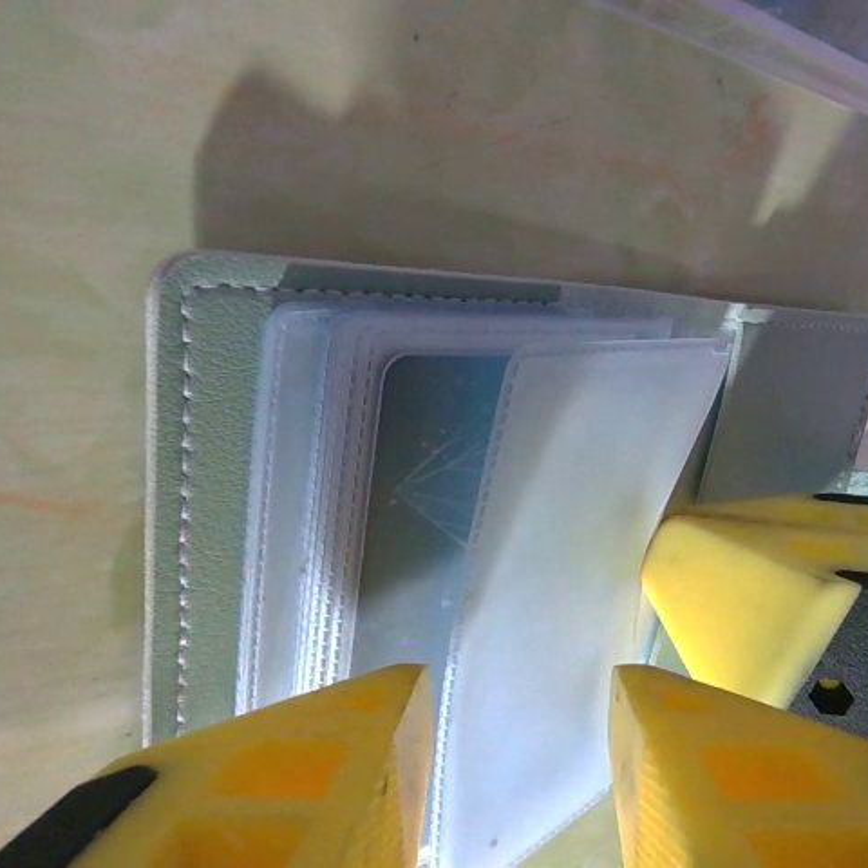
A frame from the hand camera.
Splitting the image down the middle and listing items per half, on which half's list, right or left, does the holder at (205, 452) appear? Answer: Left.
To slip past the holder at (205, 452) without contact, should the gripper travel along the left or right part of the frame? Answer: Right.
